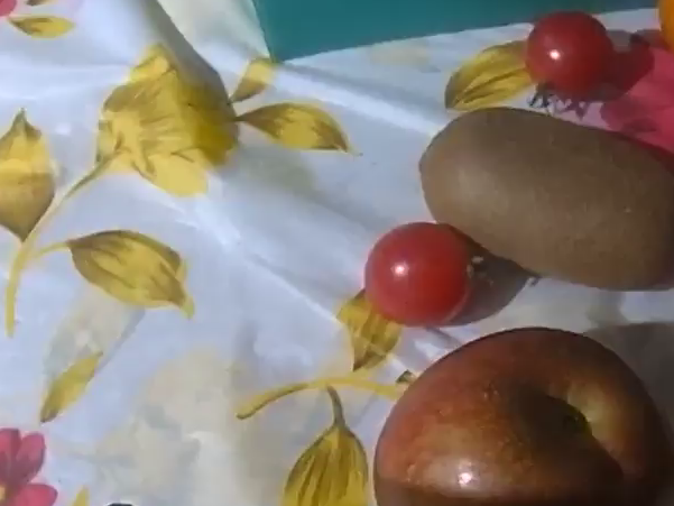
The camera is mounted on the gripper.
**Suppose the russet apple-like fruit at pixel (523, 468) and the red cherry tomato at pixel (417, 270) swapped positions. From the camera's view, which side of the red cherry tomato at pixel (417, 270) would the russet apple-like fruit at pixel (523, 468) sit on, right or left?**
Left

**Suppose the image were accidentally flipped horizontally. Would the russet apple-like fruit at pixel (523, 468) then show up to the left or right of the red cherry tomato at pixel (417, 270)?**
Left

**When grasped by the same hand, would the russet apple-like fruit at pixel (523, 468) stick out less far from the fingers than the red cherry tomato at pixel (417, 270)?**
No

